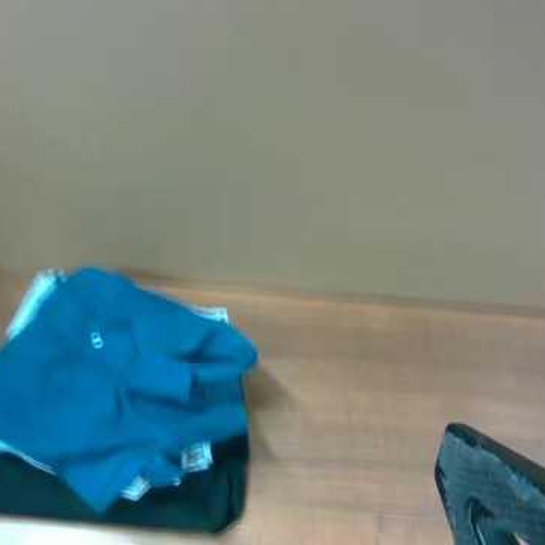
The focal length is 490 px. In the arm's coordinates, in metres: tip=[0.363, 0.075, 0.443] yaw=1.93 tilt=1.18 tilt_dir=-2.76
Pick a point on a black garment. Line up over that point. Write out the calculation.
Black garment: pixel (197, 506)
Where the gripper would land: below the picture
Gap right in the picture ≈ -0.021 m
Gap up in the picture ≈ 0.110 m
Picture right, in the arm's axes = (cos(yaw), sin(yaw)) = (cos(1.93), sin(1.93)) = (-0.352, 0.936)
Picture up, in the arm's axes = (-sin(yaw), cos(yaw)) = (-0.936, -0.352)
Move = gap right * picture right + gap up * picture up = -0.021 * (-0.352, 0.936) + 0.110 * (-0.936, -0.352) = (-0.096, -0.058) m
Goal = tip + move = (0.363, 0.075) + (-0.096, -0.058) = (0.267, 0.017) m
Distance to move = sqrt((-0.096)^2 + (-0.058)^2) = 0.112 m
Lined up before moving (within 0.02 m)? 0.112 >= 0.02, so no
